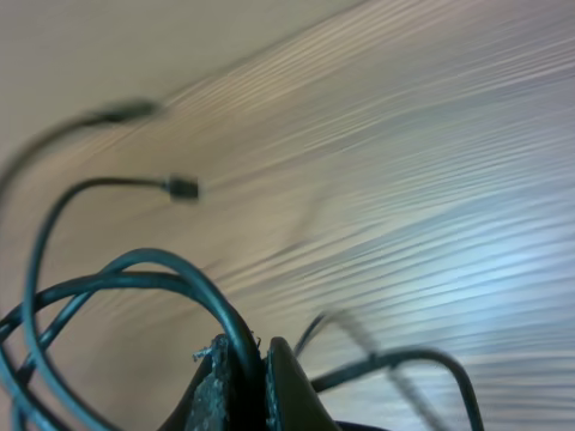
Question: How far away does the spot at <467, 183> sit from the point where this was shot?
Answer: Maybe 33.8 cm.

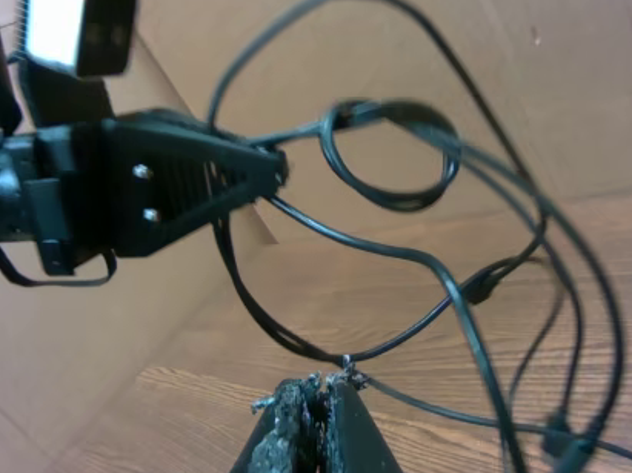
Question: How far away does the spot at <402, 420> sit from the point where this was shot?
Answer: Maybe 51.9 cm.

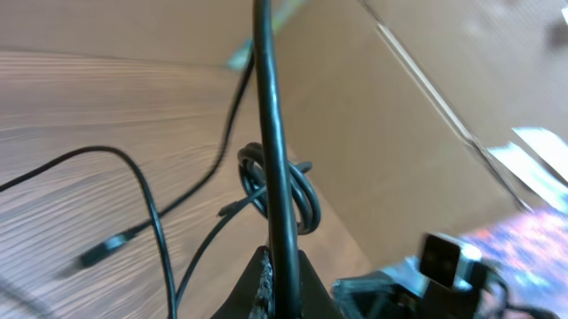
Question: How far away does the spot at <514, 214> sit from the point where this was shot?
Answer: Maybe 72.0 cm.

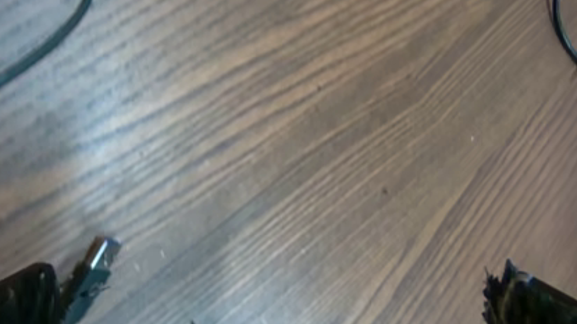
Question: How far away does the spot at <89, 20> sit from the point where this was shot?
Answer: Maybe 20.3 cm.

